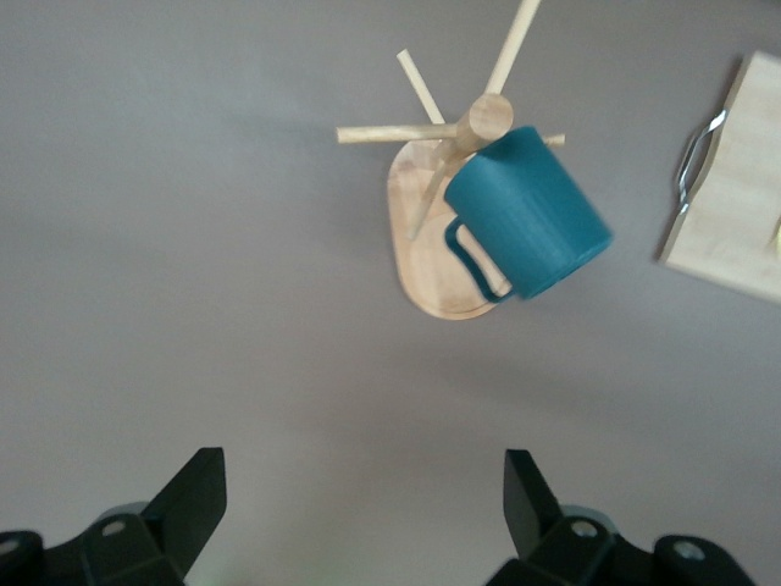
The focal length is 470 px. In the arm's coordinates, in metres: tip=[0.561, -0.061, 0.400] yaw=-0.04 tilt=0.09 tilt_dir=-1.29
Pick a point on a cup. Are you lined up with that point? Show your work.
Cup: at (532, 220)
Spot straight below the gripper: (376, 293)
Gap right in the picture ≈ 0.105 m
Gap up in the picture ≈ 0.085 m
Picture right, in the arm's axes = (cos(yaw), sin(yaw)) = (cos(-0.04), sin(-0.04)) = (0.999, -0.040)
Picture up, in the arm's axes = (-sin(yaw), cos(yaw)) = (0.040, 0.999)
Move = gap right × picture right + gap up × picture up = 0.105 × (0.999, -0.040) + 0.085 × (0.040, 0.999) = (0.108, 0.081) m
Goal = tip + move = (0.561, -0.061) + (0.108, 0.081) = (0.669, 0.020) m
Length of the move = √(0.108² + 0.081²) = 0.135 m
Lined up (within 0.02 m)? 0.135 ≥ 0.02, so no
